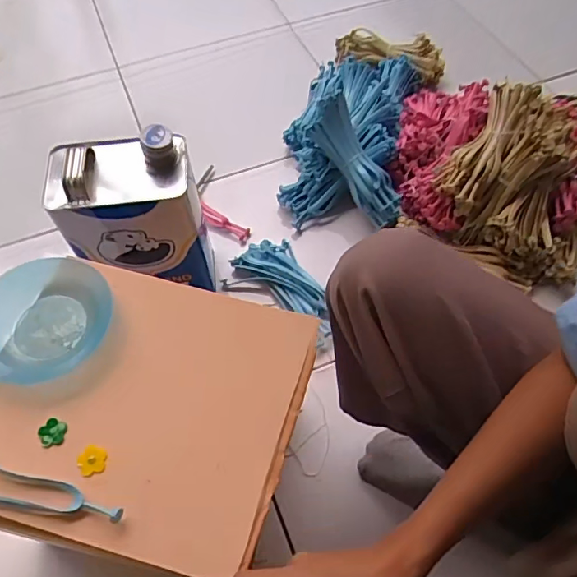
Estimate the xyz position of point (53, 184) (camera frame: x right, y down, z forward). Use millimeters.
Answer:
(-408, -181, 887)

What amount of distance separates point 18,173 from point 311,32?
72.3 cm

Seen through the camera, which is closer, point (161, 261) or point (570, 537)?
point (570, 537)

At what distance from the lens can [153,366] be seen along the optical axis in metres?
0.48

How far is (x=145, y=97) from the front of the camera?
1172 millimetres

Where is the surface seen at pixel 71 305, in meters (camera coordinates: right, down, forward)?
(-0.210, 0.016, 0.495)

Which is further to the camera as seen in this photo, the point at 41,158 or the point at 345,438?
the point at 41,158

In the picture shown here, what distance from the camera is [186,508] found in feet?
1.38

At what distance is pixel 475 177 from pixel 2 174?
0.97m

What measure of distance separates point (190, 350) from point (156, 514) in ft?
0.47

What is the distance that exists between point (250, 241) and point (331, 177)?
0.543 ft

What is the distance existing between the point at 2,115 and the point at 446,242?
0.89 metres

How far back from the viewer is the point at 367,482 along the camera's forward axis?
0.64 m

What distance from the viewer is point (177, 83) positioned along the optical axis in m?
1.14

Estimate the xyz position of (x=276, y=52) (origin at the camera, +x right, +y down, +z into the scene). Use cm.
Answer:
(-2.7, -53.2, 115.0)

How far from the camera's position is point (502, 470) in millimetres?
357

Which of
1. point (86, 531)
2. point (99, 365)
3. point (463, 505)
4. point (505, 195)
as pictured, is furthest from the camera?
point (505, 195)

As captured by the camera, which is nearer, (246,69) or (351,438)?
(351,438)

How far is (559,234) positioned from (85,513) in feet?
2.29

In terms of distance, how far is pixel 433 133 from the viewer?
0.79 metres

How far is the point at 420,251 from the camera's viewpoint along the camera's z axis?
418 mm

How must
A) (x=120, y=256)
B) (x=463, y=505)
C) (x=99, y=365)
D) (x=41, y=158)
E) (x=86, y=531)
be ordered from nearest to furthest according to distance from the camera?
1. (x=463, y=505)
2. (x=86, y=531)
3. (x=99, y=365)
4. (x=120, y=256)
5. (x=41, y=158)

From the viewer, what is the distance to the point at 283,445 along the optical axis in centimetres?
43.1
